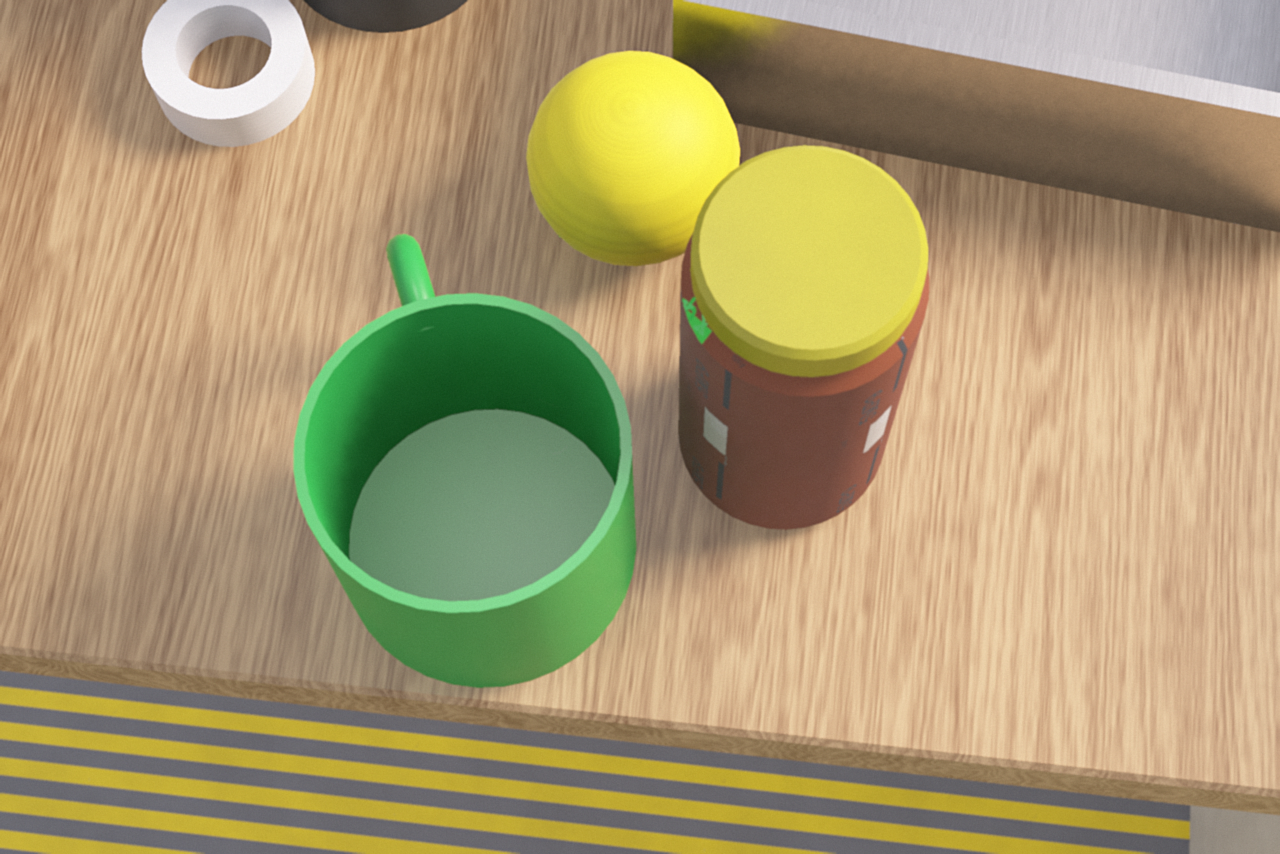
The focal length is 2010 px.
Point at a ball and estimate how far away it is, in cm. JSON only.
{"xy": [629, 156], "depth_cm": 59.7}
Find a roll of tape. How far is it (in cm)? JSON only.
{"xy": [243, 103], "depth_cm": 65.5}
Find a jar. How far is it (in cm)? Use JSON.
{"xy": [797, 333], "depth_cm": 49.5}
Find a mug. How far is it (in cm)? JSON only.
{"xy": [470, 482], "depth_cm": 62.5}
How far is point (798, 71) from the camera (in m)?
0.63
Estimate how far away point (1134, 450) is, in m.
0.63
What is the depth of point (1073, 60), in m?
0.60
